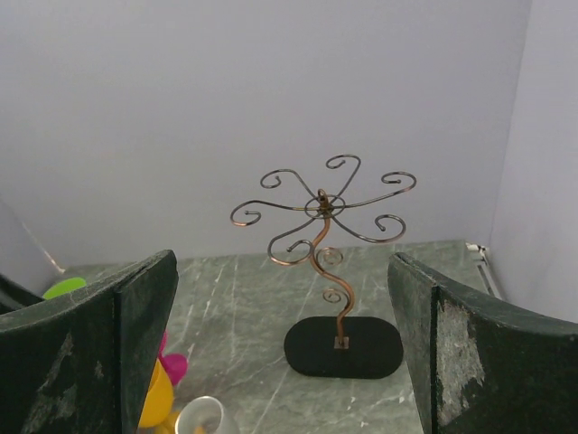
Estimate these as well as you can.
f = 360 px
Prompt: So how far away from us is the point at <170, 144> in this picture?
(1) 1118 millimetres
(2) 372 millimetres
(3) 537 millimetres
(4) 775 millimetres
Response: 4

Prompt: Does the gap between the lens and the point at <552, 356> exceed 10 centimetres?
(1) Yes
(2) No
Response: 2

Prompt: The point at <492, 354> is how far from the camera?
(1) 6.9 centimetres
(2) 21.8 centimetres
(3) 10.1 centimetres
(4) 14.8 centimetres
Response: 1

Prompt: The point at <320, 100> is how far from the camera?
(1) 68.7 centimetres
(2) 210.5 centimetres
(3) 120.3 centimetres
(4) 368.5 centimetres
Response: 1

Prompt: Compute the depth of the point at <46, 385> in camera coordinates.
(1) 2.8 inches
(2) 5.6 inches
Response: 1

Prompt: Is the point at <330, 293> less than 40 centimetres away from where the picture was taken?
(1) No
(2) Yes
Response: 1

